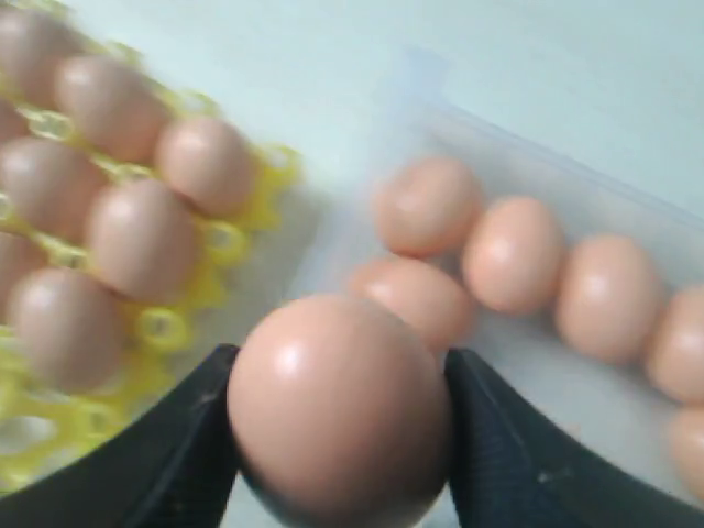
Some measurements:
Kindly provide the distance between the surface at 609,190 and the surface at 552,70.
7.4 cm
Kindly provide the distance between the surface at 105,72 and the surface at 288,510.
21.0 cm
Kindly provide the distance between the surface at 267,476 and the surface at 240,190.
16.9 cm
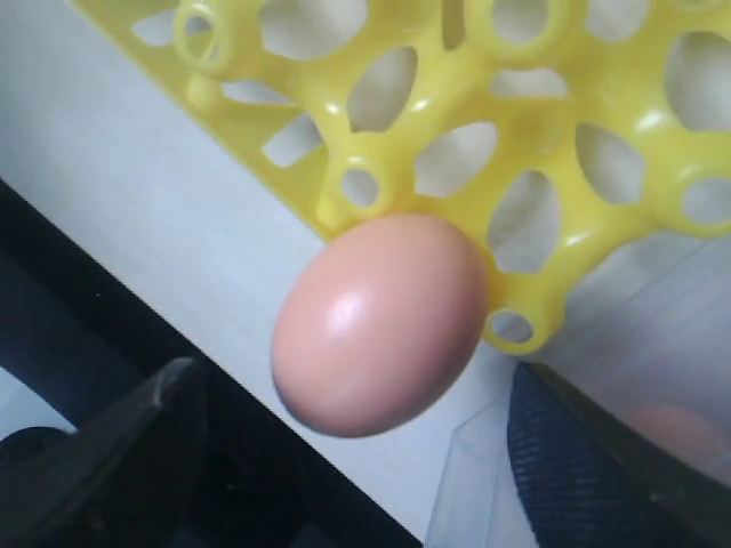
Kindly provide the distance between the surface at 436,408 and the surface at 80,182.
16.9 cm
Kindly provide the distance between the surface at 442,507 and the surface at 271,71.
12.4 cm
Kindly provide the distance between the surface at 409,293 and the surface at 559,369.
10.0 cm
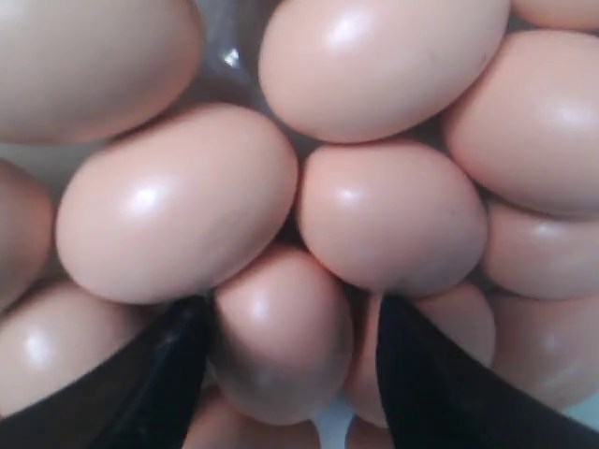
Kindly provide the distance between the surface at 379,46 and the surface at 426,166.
3.4 cm
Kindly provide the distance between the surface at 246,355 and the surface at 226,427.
3.5 cm
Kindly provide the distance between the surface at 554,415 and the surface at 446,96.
6.0 cm
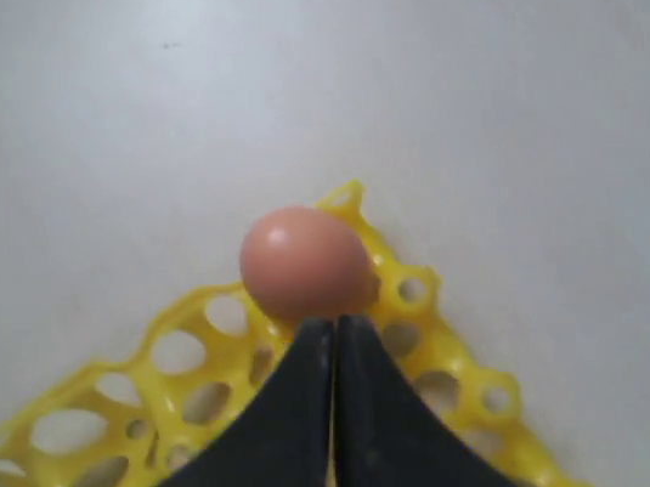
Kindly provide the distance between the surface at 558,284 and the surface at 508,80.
9.3 cm
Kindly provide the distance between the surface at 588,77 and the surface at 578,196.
5.5 cm
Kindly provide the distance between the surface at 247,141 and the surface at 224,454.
21.4 cm
